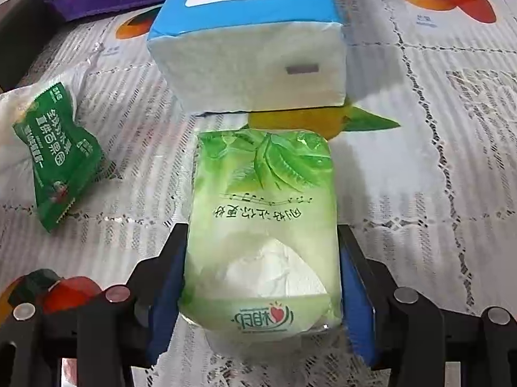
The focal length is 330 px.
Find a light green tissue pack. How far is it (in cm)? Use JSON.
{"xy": [264, 213], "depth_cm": 10.6}
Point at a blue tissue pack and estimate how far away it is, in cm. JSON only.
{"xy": [256, 22], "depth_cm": 12.9}
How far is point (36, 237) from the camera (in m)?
0.15
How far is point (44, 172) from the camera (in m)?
0.15
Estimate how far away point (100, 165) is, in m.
0.17
